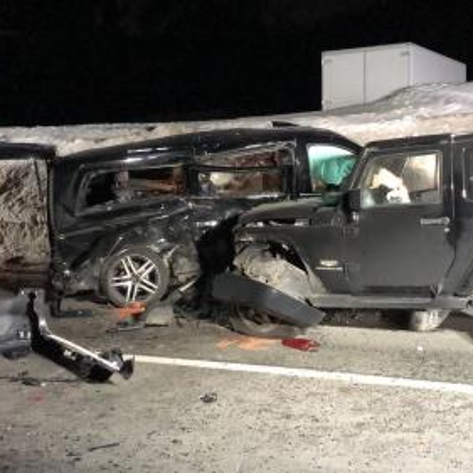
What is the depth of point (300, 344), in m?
7.146
